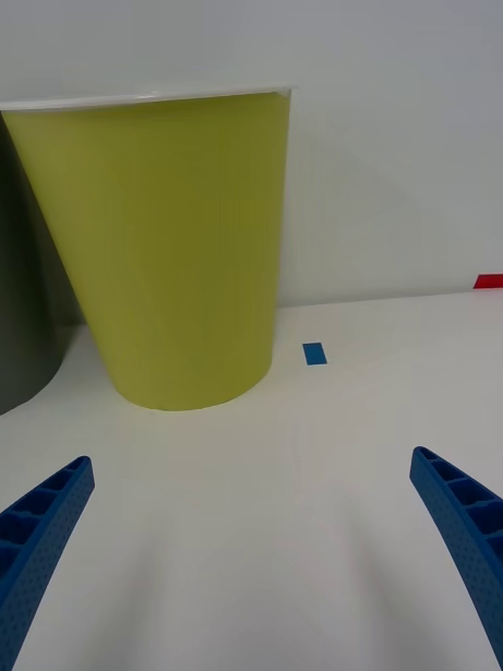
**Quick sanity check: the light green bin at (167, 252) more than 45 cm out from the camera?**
Nope

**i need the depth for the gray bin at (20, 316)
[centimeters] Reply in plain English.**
Roughly 35.8 cm.

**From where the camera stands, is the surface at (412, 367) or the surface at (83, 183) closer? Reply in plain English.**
The surface at (83, 183), it seems.

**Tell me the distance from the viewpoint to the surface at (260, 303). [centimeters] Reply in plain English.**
It's about 34.0 cm away.

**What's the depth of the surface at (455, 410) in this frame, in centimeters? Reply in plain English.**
Close to 33.9 cm.

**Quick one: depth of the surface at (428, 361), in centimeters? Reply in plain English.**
Looks like 40.0 cm.

